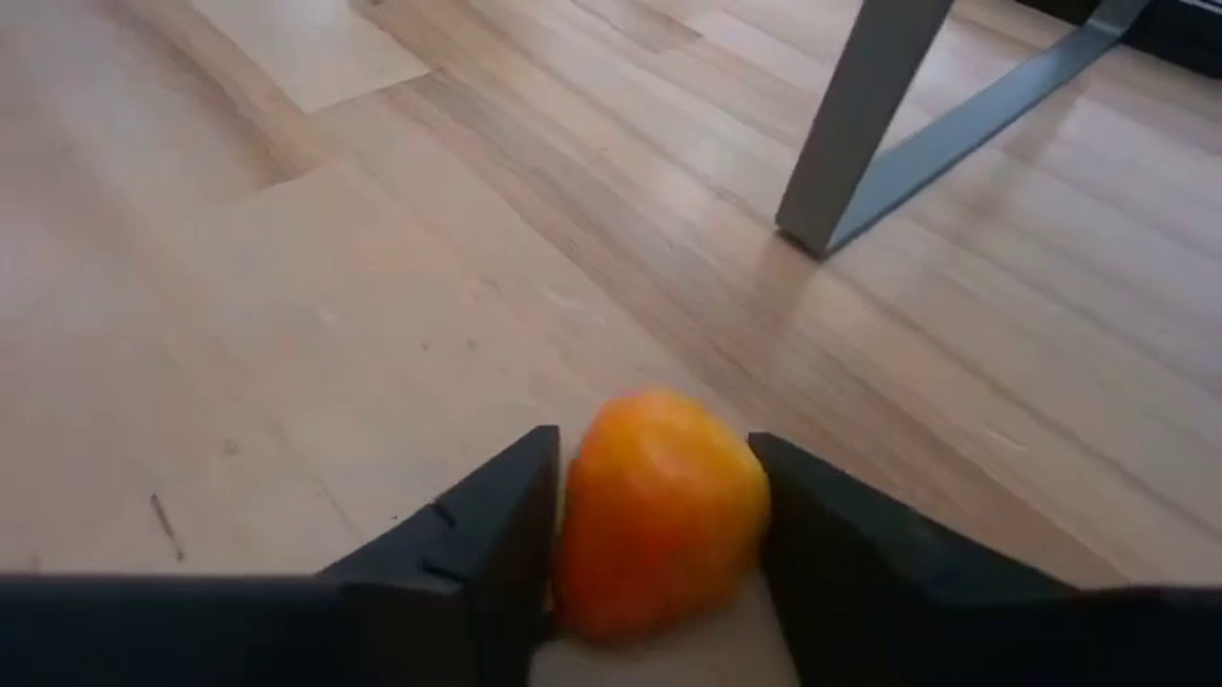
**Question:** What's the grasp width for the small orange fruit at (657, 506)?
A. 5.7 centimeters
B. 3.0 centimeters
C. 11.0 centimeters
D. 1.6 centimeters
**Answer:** B

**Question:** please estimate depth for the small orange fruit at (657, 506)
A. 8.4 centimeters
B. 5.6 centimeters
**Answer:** A

